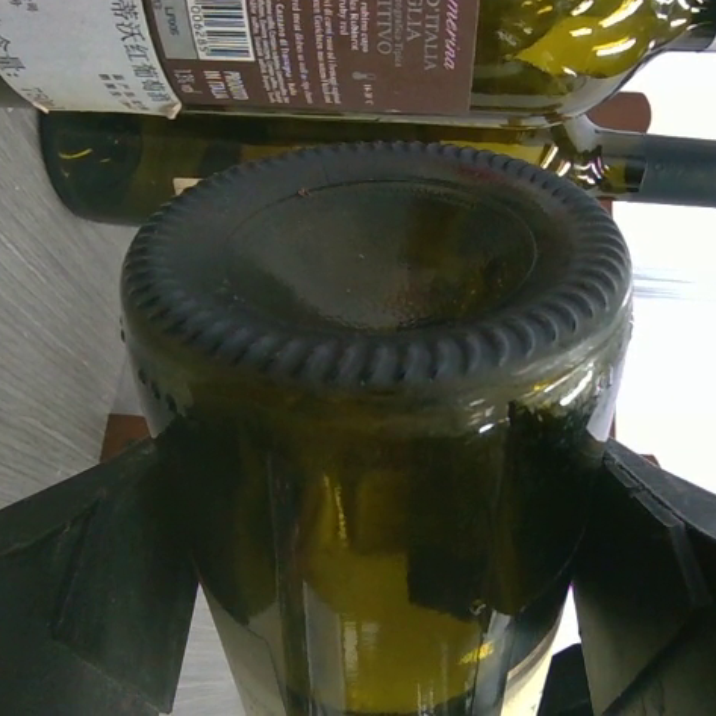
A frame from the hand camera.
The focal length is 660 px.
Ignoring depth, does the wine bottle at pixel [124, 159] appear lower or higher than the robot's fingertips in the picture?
Higher

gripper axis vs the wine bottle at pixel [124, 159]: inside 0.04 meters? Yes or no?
No

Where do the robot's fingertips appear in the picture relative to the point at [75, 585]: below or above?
Above

